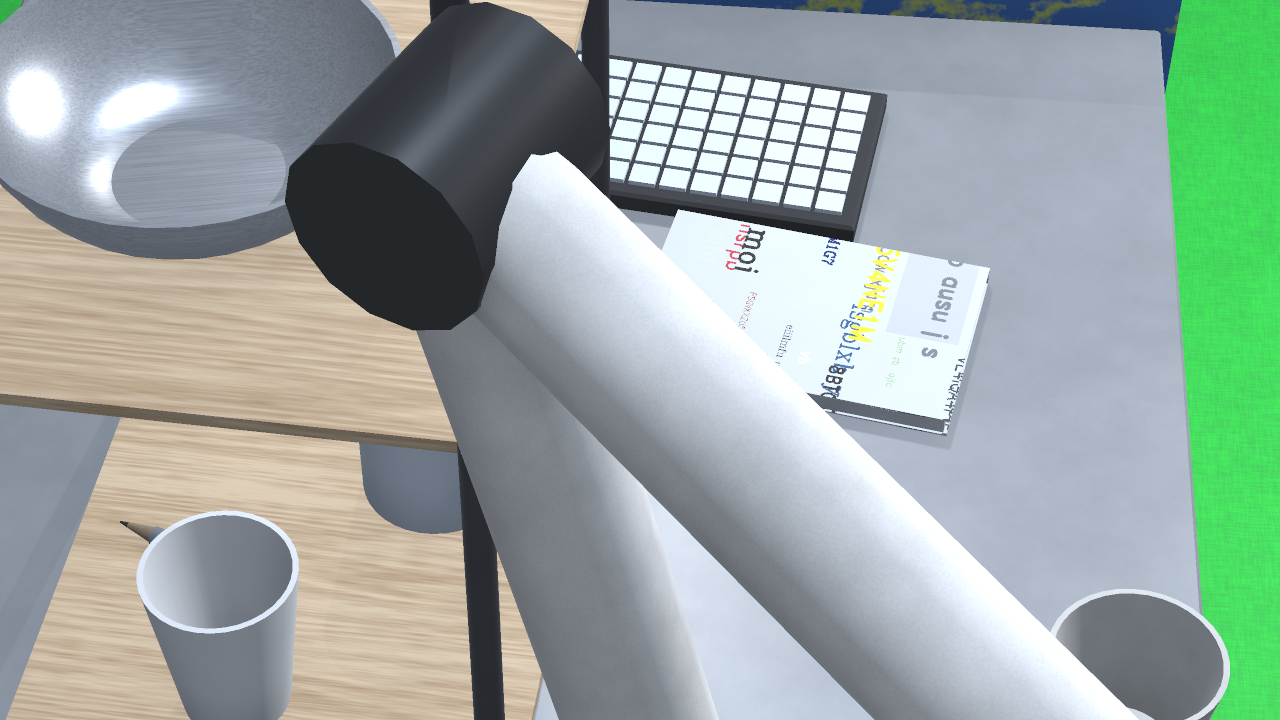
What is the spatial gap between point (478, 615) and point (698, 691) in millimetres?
155

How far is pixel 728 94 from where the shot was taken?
5.650 ft

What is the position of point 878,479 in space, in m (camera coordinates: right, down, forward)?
(0.075, 0.037, 0.862)

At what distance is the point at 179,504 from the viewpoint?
4.883 ft

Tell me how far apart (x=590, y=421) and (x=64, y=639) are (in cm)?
62.1

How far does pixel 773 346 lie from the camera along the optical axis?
5.143 ft

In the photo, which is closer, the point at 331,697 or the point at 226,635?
the point at 226,635

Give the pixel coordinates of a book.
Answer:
(842,314)

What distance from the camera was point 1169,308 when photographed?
1.609 m

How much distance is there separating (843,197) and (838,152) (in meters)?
0.041

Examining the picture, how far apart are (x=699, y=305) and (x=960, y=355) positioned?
0.704 metres

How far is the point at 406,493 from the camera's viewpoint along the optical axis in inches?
57.27

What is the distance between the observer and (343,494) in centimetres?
149.4

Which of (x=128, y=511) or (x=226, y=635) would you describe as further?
(x=128, y=511)

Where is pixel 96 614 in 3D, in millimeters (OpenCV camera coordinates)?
(-283, 132, 1434)

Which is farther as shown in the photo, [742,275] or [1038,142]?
[1038,142]

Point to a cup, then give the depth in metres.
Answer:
(222, 592), 1.386 metres

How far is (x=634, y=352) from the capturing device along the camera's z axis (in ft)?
2.838

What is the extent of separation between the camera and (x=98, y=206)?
1.198 meters
